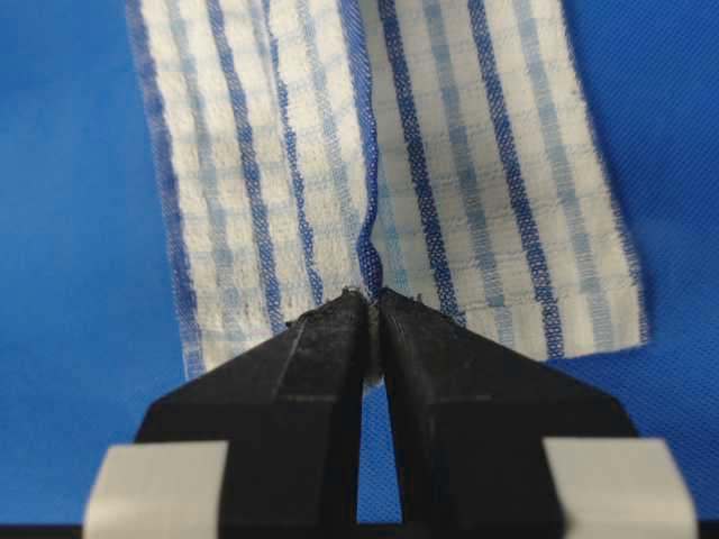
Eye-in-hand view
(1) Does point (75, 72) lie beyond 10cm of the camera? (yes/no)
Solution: Yes
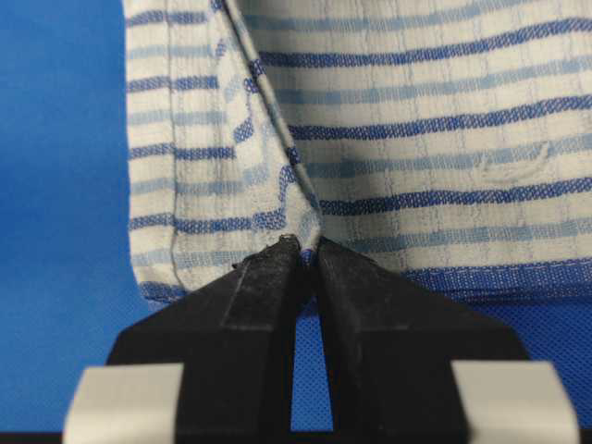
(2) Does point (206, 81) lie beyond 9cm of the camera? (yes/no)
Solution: Yes
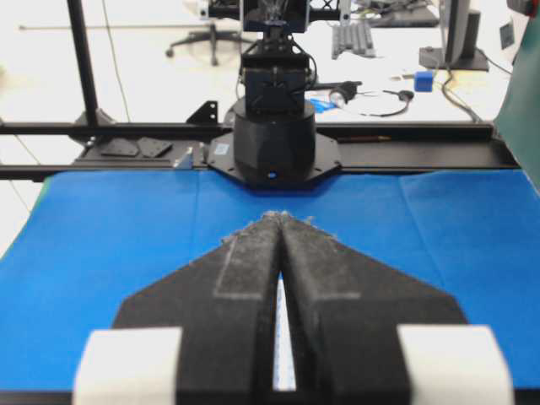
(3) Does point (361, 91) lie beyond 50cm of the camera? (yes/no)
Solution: Yes
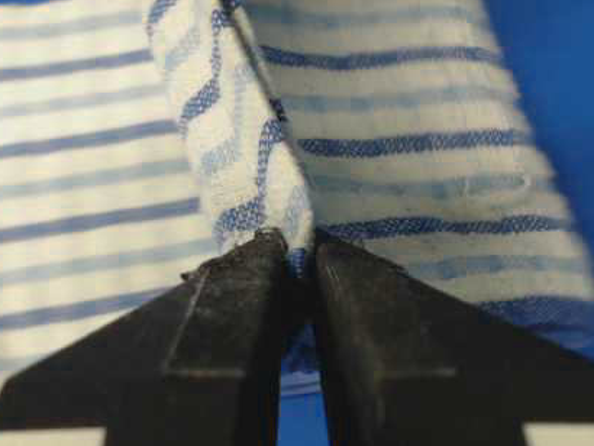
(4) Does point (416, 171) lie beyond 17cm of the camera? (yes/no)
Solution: Yes
